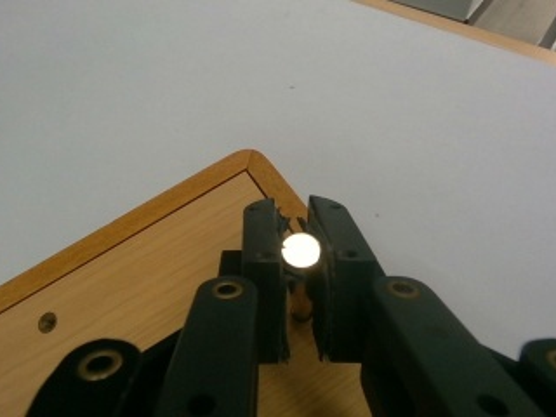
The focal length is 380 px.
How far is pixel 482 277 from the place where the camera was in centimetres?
17.0

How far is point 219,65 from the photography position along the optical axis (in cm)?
27.0

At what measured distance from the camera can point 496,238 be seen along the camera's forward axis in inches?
7.15

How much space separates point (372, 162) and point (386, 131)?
0.03m

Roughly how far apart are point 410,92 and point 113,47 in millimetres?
221

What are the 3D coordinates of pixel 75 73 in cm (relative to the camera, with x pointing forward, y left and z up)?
(26.5, 14.6, 9.7)

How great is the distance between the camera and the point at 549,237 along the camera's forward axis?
0.18 metres

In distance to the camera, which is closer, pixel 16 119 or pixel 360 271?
pixel 360 271

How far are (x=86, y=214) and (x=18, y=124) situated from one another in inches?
3.80

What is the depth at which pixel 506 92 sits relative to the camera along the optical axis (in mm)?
249

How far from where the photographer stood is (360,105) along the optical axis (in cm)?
24.2

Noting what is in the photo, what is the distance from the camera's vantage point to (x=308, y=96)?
0.25 metres

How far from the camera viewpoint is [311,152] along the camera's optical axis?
21.7cm

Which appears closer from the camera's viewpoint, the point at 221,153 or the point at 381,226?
the point at 381,226

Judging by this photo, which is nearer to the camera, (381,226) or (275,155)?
(381,226)

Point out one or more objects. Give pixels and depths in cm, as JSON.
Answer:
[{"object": "small round peg", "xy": [301, 251], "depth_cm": 8.9}]

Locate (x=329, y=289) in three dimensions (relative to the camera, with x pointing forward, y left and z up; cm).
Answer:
(8.0, -1.1, -1.7)

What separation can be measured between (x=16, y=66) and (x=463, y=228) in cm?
31.6
